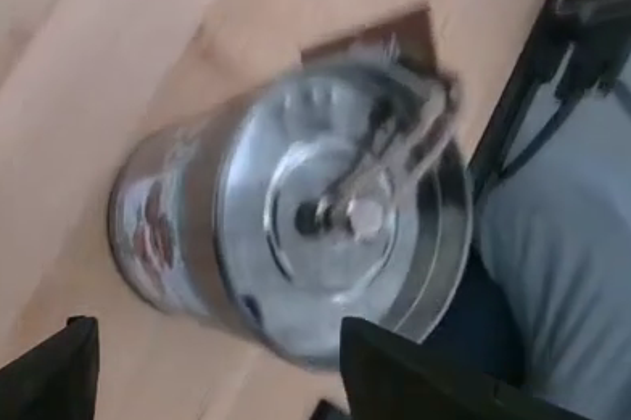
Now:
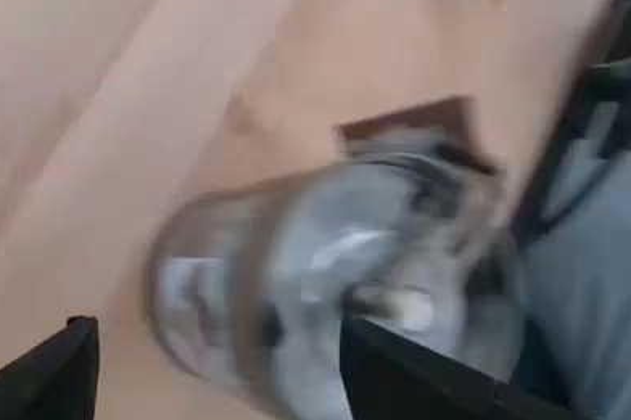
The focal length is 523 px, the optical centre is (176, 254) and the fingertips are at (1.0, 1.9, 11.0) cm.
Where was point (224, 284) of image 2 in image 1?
[178, 193]
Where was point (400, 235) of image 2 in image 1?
[357, 148]
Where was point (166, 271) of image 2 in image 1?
[126, 198]
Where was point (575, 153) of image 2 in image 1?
[533, 99]
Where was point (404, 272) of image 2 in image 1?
[360, 184]
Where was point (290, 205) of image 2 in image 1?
[246, 112]
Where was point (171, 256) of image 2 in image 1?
[131, 184]
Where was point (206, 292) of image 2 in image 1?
[165, 204]
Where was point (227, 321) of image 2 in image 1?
[179, 233]
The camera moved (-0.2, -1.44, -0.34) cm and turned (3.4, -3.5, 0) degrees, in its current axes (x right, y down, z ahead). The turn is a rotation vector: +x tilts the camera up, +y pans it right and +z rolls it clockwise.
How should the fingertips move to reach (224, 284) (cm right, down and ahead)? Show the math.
Same point in image 1: (178, 193)
Lens distortion: small
With the camera's turn undone = (178, 193) rotated by (-3.4, 3.5, 0) degrees = (210, 224)
Disparity in y = 224 − 284 = -60 px
Pixels from centre = 224 − 254 = -30 px
Depth = (focal length × move down − pixels from centre × move ahead) / disparity = (523 × (-1.44) − (-30) × (-0.34)) / (-60) = (-753.12 − 10.2) / (-60) = -763.32 / (-60) = 12.7 cm
Right of the camera = (x − centre x) × depth / focal length = (224 − 176) × 12.7 / 523 = 1.2 cm
Down from the camera = (y − centre y) × depth / focal length = (284 − 254) × 12.7 / 523 = 0.7 cm
From the fingertips = (right, down, depth) − fingertips = (1.2, 0.7, 12.7) − (1.0, 1.9, 11.0) = (0.2, -1.2, 1.7) cm
Would the fingertips close on that exact spot? no
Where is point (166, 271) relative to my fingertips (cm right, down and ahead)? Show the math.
Same point in image 1: (126, 198)
Lens distortion: small
With the camera's turn undone = (126, 198) rotated by (-3.4, 3.5, 0) degrees = (158, 229)
Disparity in y = 229 − 271 = -42 px
Pixels from centre = 229 − 254 = -25 px
Depth = (focal length × move down − pixels from centre × move ahead) / disparity = (523 × (-1.44) − (-25) × (-0.34)) / (-42) = (-753.12 − 8.5) / (-42) = -761.62 / (-42) = 18.1 cm
Right of the camera = (x − centre x) × depth / focal length = (166 − 176) × 18.1 / 523 = -0.3 cm
Down from the camera = (y − centre y) × depth / focal length = (271 − 254) × 18.1 / 523 = 0.6 cm
From the fingertips = (right, down, depth) − fingertips = (-0.3, 0.6, 18.1) − (1.0, 1.9, 11.0) = (-1.3, -1.3, 7.1) cm
Would the fingertips close on that exact spot? no
